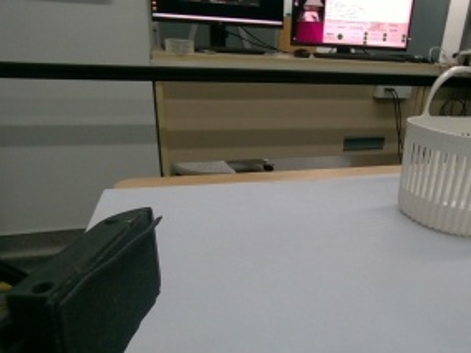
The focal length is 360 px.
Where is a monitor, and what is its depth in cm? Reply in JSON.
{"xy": [347, 25], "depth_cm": 174.7}
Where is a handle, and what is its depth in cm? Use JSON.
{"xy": [458, 70], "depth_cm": 38.5}
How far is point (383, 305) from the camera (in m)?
0.253
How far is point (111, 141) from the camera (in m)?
1.329
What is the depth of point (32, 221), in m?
1.356
